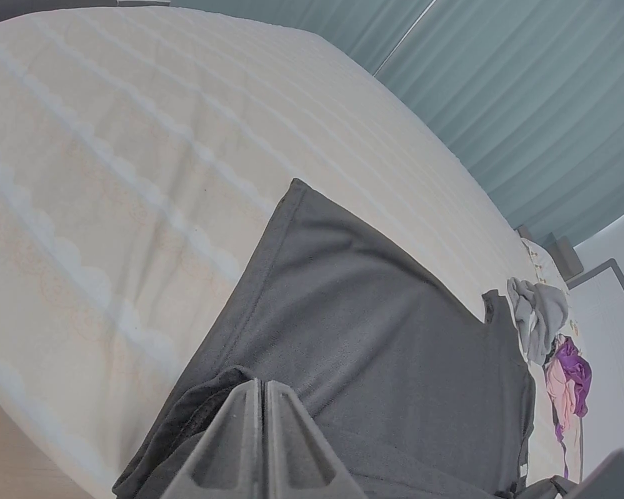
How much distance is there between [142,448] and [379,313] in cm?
21.8

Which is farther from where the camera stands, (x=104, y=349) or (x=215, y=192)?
(x=215, y=192)

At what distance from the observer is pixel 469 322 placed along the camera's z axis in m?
0.36

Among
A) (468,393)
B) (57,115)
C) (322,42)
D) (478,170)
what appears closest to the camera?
(57,115)

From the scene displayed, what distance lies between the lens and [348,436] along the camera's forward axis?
0.16m

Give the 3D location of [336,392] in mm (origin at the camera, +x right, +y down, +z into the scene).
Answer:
(21, 104, 176)

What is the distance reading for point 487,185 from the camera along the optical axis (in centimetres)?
146.6

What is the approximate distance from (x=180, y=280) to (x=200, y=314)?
0.03 meters

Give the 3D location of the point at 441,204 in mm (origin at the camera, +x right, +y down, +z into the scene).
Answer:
(286, -97, 551)

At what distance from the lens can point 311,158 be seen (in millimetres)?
323

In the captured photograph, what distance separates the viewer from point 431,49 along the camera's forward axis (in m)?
1.15

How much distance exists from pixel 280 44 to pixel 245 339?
2.429 feet

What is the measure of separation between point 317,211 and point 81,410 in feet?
0.80

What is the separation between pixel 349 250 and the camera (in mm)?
265

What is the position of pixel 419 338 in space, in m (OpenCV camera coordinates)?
(0.119, 0.094, 0.268)

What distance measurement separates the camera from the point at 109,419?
94 millimetres

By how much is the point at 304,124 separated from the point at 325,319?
0.29 m

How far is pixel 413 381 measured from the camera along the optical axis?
232mm

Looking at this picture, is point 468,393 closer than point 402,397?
No

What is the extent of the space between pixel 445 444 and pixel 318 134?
1.370ft

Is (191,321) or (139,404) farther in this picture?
(191,321)

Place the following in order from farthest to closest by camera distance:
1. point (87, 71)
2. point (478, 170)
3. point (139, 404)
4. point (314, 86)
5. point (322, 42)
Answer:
point (478, 170), point (322, 42), point (314, 86), point (87, 71), point (139, 404)

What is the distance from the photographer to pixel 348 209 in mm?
310
